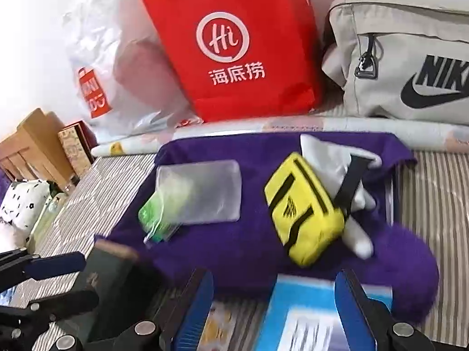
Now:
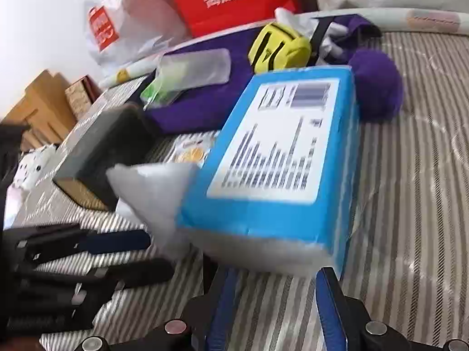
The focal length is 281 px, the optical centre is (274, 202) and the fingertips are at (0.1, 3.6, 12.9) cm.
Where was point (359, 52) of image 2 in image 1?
[398, 232]
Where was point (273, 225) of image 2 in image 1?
out of view
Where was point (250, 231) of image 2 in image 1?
out of view
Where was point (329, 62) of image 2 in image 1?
[360, 225]
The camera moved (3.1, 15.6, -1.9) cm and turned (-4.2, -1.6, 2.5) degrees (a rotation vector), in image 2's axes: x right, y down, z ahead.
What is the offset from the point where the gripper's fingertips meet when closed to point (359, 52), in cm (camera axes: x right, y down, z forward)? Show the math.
Match in image 1: (398, 232)
Lens distortion: too large to triangulate
Depth by eye ≈ 23.9 cm
Right of the camera ≈ 8.4 cm
Down from the camera ≈ -14.8 cm
From the fingertips = (right, down, depth) − fingertips = (8.4, -14.8, 23.9) − (0.1, 3.6, 12.9) = (8.3, -18.4, 11.0) cm
Would closing now pinch that exact spot? no
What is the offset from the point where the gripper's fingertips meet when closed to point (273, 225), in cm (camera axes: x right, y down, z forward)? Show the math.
Match in image 1: out of view, so can't triangulate
Depth by eye ≈ 13.4 cm
Right of the camera = (x − centre x) × depth ÷ focal length = (273 − 274) × 13.4 ÷ 281 = 0.0 cm
Down from the camera = (y − centre y) × depth ÷ focal length = (225 − 202) × 13.4 ÷ 281 = 1.1 cm
From the fingertips = (right, down, depth) − fingertips = (0.0, 1.1, 13.4) − (0.1, 3.6, 12.9) = (-0.1, -2.5, 0.5) cm
Would closing now pinch that exact spot? no
